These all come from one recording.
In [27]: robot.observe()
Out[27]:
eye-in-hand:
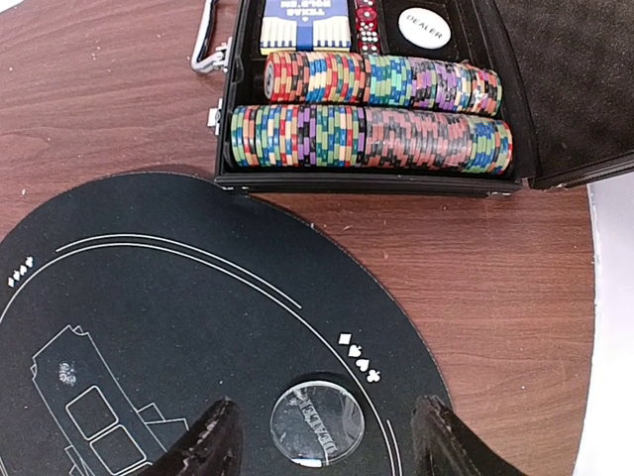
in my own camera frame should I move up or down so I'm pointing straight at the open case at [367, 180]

Up, in the image.

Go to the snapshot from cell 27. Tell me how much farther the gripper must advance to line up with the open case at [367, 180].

About 131 mm along the axis.

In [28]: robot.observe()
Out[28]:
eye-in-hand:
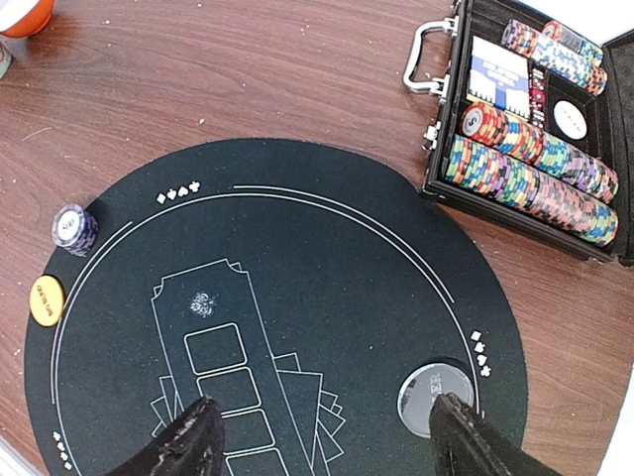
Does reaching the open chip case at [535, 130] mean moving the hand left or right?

I'd say right.

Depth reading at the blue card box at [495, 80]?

Roughly 270 mm.

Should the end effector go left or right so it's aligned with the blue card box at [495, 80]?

Going by the photo, right.

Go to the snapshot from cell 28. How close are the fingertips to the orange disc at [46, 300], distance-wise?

305 mm from the fingertips.

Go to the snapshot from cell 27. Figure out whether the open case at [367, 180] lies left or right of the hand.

I'm going with right.

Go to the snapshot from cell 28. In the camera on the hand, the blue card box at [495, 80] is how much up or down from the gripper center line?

The blue card box at [495, 80] is 116 mm up.

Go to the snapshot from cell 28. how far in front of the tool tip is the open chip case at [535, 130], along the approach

196 mm ahead.

